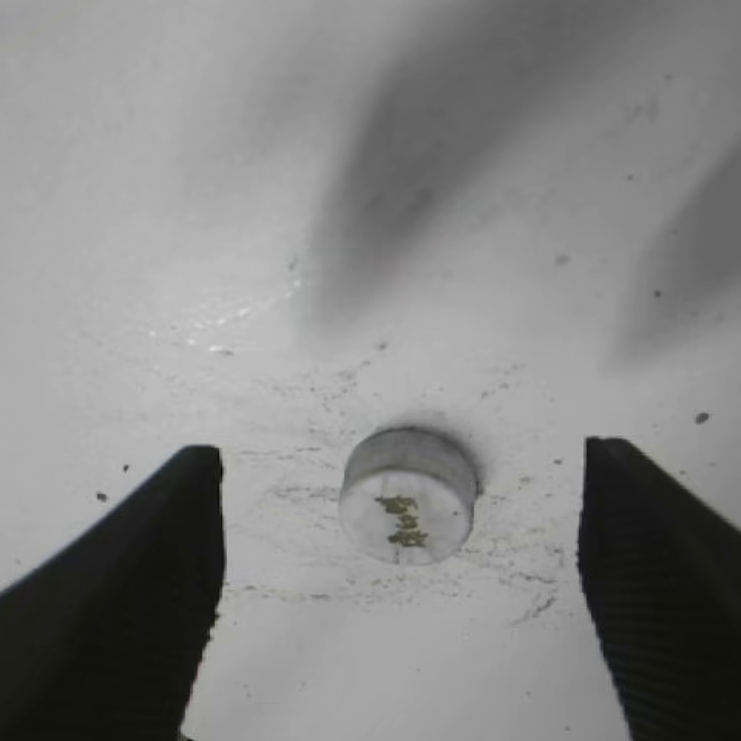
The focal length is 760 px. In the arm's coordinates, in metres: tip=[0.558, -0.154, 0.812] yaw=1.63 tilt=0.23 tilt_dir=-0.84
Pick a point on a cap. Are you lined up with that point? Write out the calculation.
Cap: pixel (408, 491)
Where the gripper would land: (434, 370)
Gap right in the image ≈ -0.003 m
Gap up in the image ≈ -0.023 m
Image right, in the arm's axes = (cos(yaw), sin(yaw)) = (cos(1.63), sin(1.63)) = (-0.059, 0.998)
Image up, in the arm's axes = (-sin(yaw), cos(yaw)) = (-0.998, -0.059)
Move = gap right * image right + gap up * image up = -0.003 * (-0.059, 0.998) + (-0.023) * (-0.998, -0.059) = (0.023, -0.002) m
Target = tip + move = (0.558, -0.154) + (0.023, -0.002) = (0.581, -0.156) m
Distance to move = sqrt(0.023^2 + (-0.002)^2) = 0.023 m
Lined up (within 0.02 m)? 0.023 >= 0.02, so no
